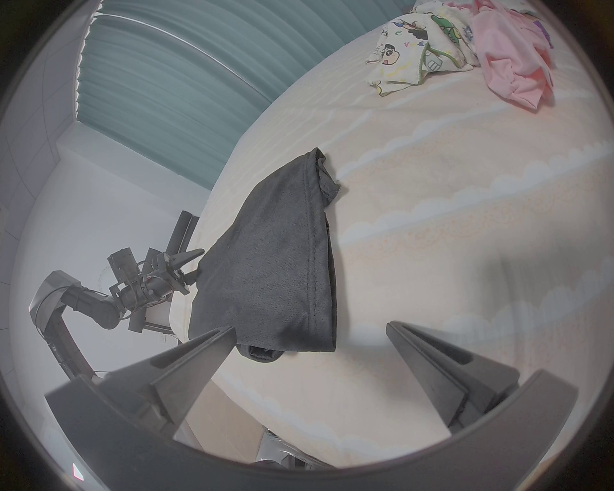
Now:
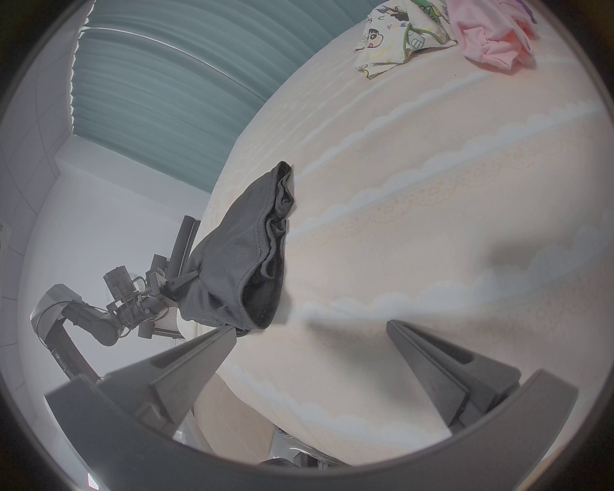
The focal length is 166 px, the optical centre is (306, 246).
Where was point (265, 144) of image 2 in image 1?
[271, 149]
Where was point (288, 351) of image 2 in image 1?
[294, 371]
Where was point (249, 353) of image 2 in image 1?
[251, 367]
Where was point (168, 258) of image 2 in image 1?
[163, 253]
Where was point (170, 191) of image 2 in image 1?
[169, 185]
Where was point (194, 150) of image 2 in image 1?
[196, 145]
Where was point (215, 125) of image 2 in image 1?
[219, 122]
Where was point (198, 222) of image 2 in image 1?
[195, 218]
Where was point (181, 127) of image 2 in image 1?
[185, 122]
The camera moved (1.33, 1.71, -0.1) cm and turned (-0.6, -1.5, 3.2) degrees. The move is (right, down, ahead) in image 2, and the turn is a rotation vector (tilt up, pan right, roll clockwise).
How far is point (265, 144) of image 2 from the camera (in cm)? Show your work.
Match in image 1: (271, 149)
Lens distortion: too large to triangulate
Depth by eye ≈ 37.1 cm
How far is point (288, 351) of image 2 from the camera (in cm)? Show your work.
Match in image 1: (294, 371)
Lens distortion: too large to triangulate
Depth by eye ≈ 11.6 cm
